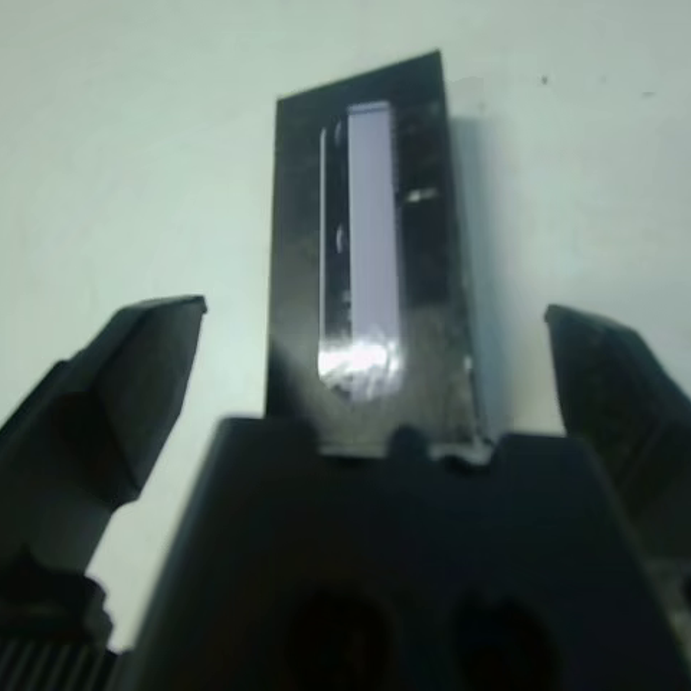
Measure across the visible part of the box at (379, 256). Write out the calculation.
Physical span: about 5.3 cm
Edge pixels: (270, 267), (460, 249)
Span in pixels = sqrt((460 - 270)^2 + (267 - 249)^2) = 191 px
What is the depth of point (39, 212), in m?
0.206
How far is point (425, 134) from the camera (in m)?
0.117
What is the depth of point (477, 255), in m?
0.127
